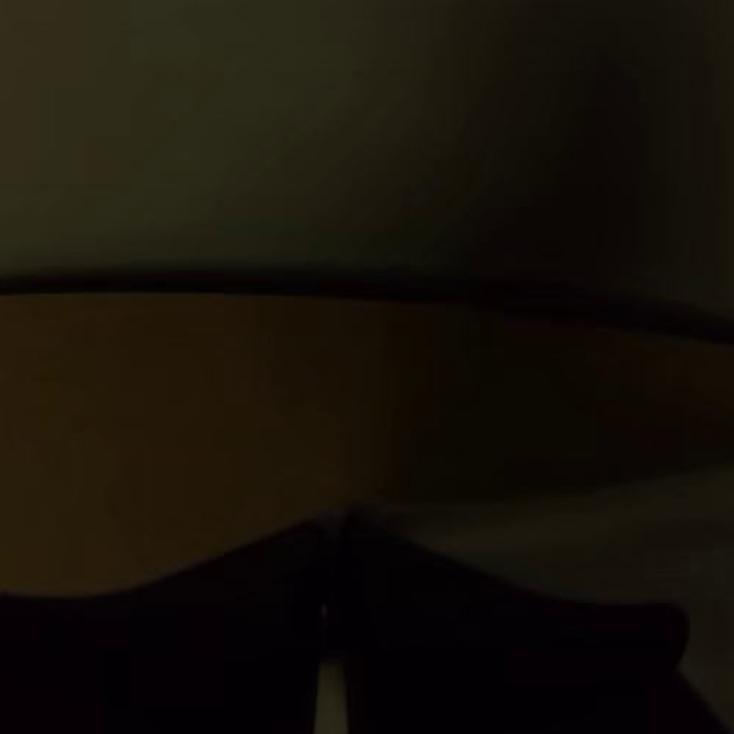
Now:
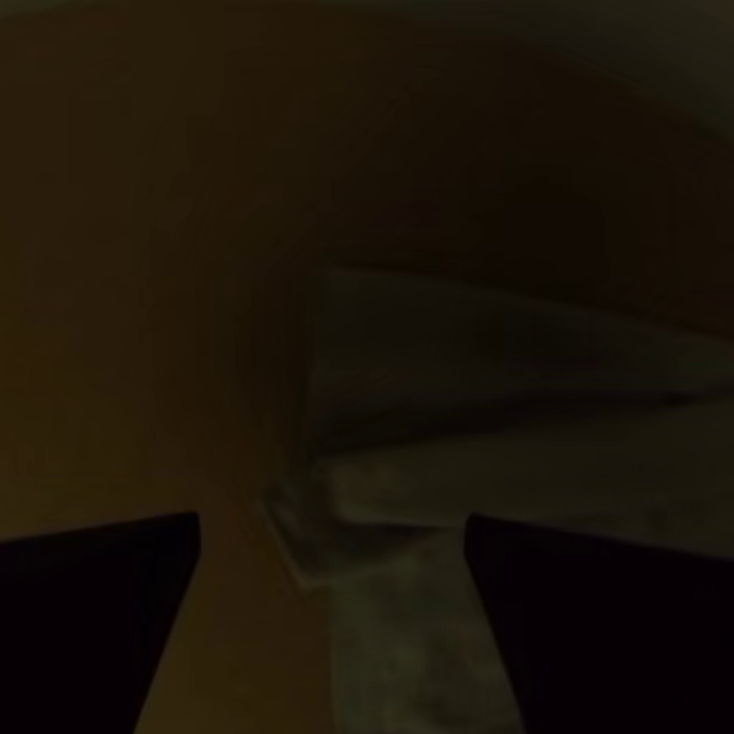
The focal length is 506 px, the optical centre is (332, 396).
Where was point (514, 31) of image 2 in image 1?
[606, 285]
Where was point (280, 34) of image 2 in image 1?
[269, 392]
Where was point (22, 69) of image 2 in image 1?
out of view
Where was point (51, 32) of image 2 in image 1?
out of view
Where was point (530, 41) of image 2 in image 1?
[625, 298]
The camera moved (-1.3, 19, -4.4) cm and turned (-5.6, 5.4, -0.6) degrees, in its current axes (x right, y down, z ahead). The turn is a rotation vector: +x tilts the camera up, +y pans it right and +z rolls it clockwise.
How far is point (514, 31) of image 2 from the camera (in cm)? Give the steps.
Same point in image 1: (606, 285)
Lens distortion: too large to triangulate
Estimated depth ≈ 28.1 cm
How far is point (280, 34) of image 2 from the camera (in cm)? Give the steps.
Same point in image 1: (269, 392)
Lens distortion: too large to triangulate
Estimated depth ≈ 23.7 cm
